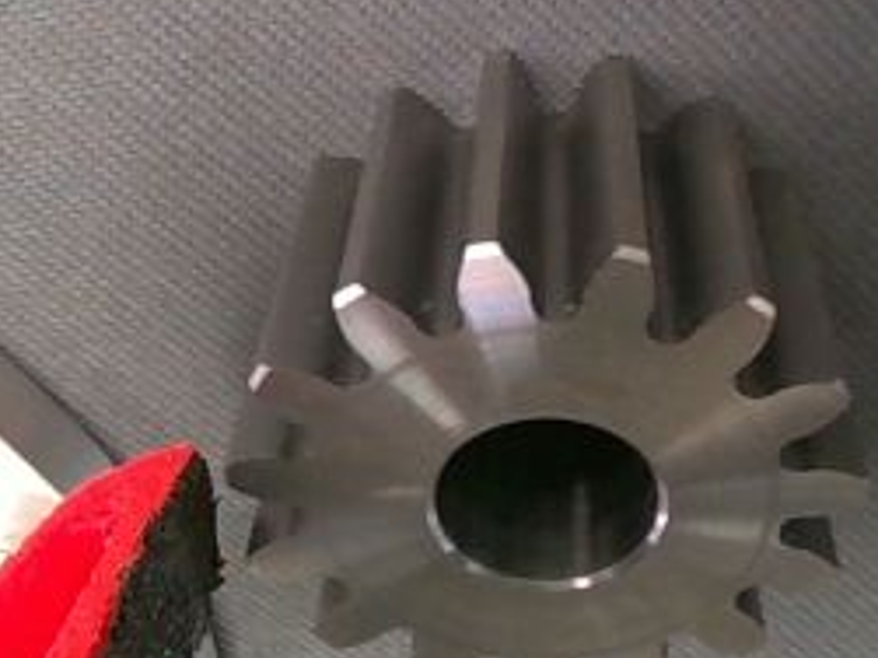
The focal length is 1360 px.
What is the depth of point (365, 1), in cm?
9.5
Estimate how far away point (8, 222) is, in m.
0.104
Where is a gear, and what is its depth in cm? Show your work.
Location: (480, 502)
Edges: (232, 462), (823, 304)
Size in the image = √((823 − 232)² + (462 − 304)²) = 612 px
Physical size ≈ 3.9 cm
Depth = focal length × physical size ÷ size in the image = 1360 × 3.9 ÷ 612 = 8.7 cm
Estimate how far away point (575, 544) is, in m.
0.092
